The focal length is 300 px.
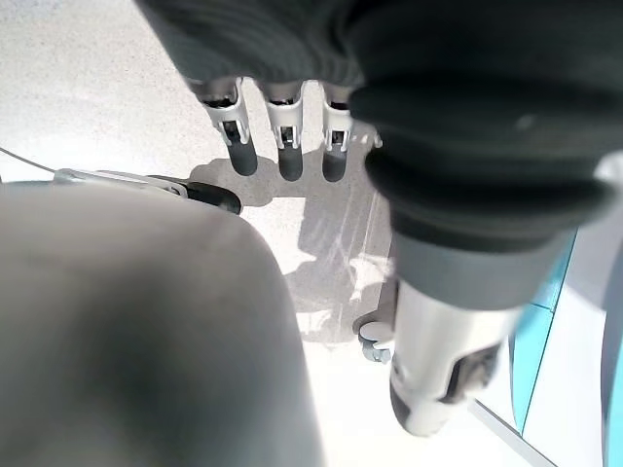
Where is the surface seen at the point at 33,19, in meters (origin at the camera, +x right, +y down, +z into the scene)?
(-0.482, -0.420, 0.532)

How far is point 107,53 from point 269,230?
44.6 cm

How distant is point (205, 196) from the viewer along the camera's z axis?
61.5 centimetres

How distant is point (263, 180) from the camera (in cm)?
68.0

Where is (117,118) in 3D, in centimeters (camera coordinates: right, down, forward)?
(-36.7, -27.0, 59.1)

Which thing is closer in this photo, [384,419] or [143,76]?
[143,76]

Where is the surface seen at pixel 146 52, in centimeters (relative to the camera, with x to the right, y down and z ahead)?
(-31.0, -39.8, 59.1)

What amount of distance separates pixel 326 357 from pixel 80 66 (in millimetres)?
804

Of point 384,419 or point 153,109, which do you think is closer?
point 153,109

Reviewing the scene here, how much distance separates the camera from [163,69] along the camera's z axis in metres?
0.602

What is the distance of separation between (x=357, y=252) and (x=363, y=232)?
5.4 centimetres

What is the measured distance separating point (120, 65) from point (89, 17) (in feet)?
0.294

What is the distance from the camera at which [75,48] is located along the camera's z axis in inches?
21.92

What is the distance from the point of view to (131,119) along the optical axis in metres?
0.599

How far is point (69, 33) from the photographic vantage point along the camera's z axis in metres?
0.551

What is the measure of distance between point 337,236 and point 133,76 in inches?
20.89

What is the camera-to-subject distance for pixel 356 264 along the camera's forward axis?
76.5 cm

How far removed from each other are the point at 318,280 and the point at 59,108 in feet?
2.025

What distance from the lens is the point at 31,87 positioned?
0.545 meters

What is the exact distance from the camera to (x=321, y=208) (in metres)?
0.722
